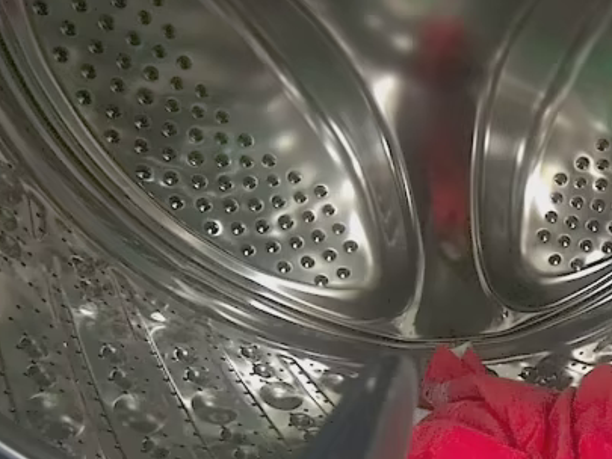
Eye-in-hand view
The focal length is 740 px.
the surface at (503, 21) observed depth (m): 0.42
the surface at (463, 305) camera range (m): 0.49
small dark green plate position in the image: not in the image
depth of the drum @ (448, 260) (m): 0.49
